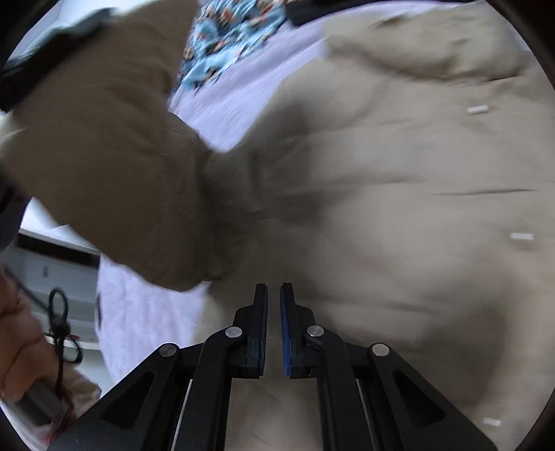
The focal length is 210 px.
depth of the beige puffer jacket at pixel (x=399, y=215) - 11.1 centimetres
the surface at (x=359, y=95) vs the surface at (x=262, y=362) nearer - The surface at (x=262, y=362)
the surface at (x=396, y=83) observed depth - 11.3 centimetres
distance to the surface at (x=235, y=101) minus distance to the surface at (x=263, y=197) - 13.7 centimetres
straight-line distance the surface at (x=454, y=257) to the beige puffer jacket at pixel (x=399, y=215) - 4.3 centimetres
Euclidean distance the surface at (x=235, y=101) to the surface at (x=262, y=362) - 35.8 centimetres
